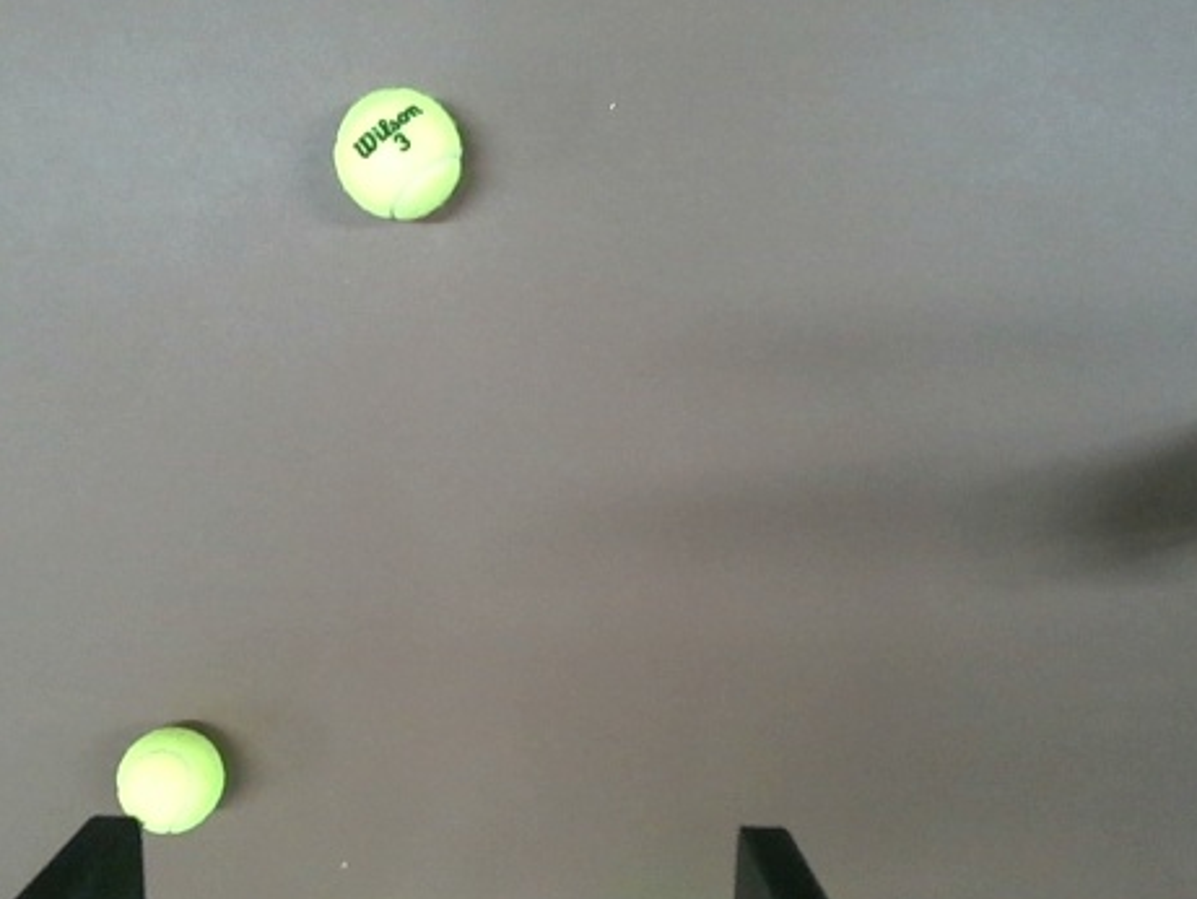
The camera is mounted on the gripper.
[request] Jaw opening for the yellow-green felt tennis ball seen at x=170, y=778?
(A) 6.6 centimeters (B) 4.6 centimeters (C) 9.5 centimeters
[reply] A
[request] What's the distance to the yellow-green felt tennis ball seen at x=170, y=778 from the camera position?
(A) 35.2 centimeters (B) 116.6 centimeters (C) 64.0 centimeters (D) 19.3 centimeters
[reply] C
